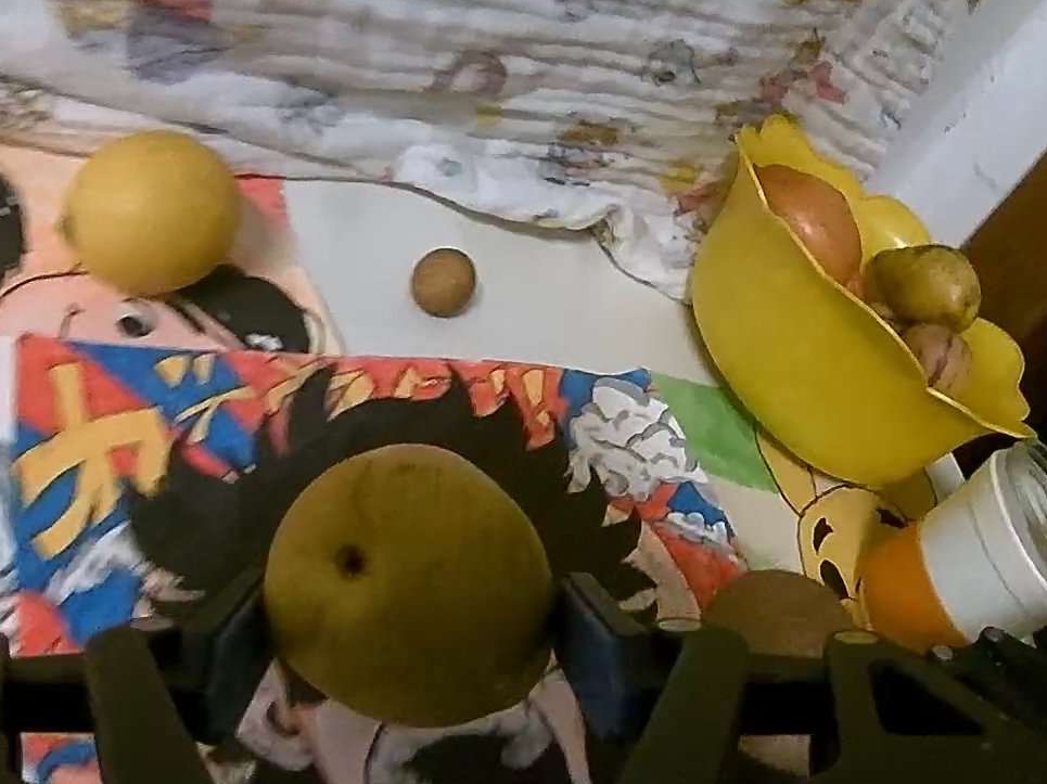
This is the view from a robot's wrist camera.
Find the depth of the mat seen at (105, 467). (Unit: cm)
22.4 cm
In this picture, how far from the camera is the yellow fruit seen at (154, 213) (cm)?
24.4 cm
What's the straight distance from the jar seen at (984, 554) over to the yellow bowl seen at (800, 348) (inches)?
4.9 in
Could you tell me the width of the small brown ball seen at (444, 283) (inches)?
1.1 in
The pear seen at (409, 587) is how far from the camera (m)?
0.121 m
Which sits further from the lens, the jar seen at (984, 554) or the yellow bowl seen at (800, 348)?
The yellow bowl
